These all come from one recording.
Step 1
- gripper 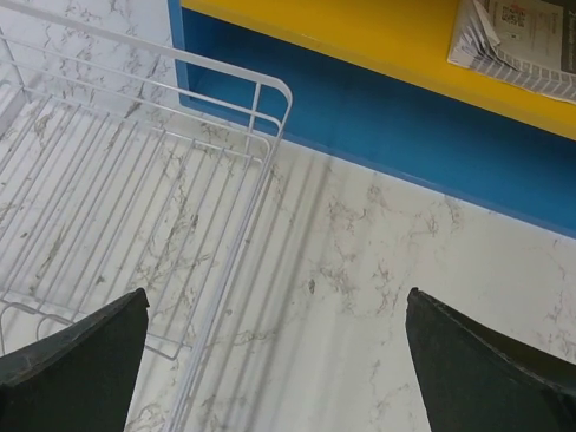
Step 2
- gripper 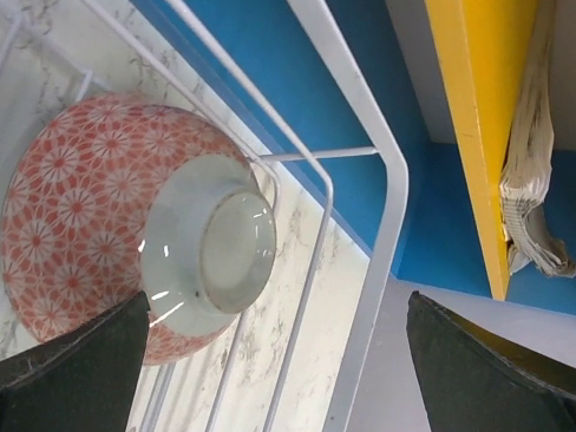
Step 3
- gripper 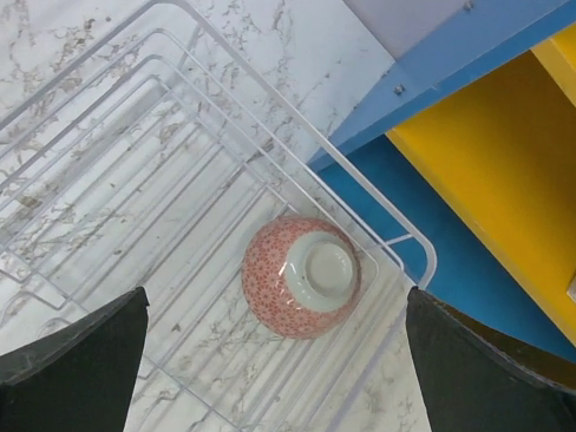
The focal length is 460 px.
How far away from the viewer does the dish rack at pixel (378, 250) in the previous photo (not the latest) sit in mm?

224

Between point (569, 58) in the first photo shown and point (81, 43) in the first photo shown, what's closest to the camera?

point (569, 58) in the first photo shown

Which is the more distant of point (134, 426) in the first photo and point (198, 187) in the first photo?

point (198, 187) in the first photo

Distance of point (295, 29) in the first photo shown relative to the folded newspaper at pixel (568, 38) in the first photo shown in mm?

228

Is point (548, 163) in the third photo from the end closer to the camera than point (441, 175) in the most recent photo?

No

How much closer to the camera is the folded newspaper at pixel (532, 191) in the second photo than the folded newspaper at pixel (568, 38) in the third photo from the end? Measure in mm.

76

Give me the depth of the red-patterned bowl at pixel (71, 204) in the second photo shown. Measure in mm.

150

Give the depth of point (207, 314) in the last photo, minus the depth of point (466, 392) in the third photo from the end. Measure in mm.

318

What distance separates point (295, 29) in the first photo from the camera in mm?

371

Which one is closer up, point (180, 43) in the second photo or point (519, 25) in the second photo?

point (180, 43) in the second photo

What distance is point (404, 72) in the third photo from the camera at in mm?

445

